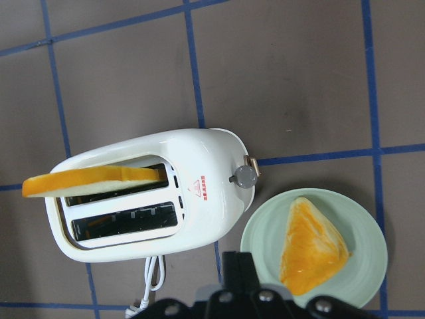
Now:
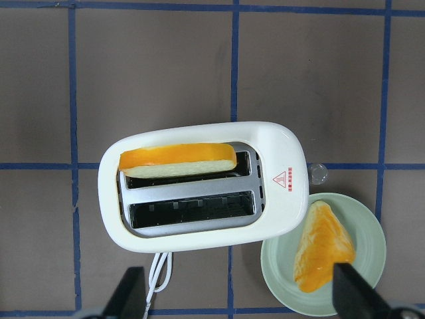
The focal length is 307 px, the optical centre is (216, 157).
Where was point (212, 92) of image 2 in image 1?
[177, 96]
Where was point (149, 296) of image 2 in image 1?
[146, 294]
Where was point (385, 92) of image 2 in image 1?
[369, 63]
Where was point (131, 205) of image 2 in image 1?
[72, 221]
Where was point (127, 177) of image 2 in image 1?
[66, 196]
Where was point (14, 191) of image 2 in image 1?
[35, 205]
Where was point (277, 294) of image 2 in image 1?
hidden
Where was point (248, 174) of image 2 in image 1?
[168, 185]
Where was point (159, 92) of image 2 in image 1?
[129, 104]
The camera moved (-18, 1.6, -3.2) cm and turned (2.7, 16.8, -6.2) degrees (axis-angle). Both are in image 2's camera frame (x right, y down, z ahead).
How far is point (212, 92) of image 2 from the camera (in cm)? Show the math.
Same point in image 1: (177, 96)
Lens distortion: small
Corrected for the turn = (177, 96) rotated by (-2.7, -16.8, 6.2) degrees = (87, 97)
Shift in x = 87 − 212 = -125 px
Pixels from centre = 87 − 216 = -129 px
Depth = (focal length × move right − pixels from centre × move ahead) / shift = (307 × (-18) − (-129) × (-3.2)) / (-125) = (-5526 − 412.8) / (-125) = -5938.8 / (-125) = 47.5 cm
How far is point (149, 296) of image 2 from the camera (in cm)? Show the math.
Same point in image 1: (146, 294)
Lens distortion: small
Corrected for the turn = (146, 294) rotated by (-2.7, -16.8, 6.2) degrees = (20, 316)
Shift in x = 20 − 149 = -129 px
Pixels from centre = 20 − 216 = -196 px
Depth = (focal length × move right − pixels from centre × move ahead) / shift = (307 × (-18) − (-196) × (-3.2)) / (-129) = (-5526 − 627.2) / (-129) = -6153.2 / (-129) = 47.7 cm
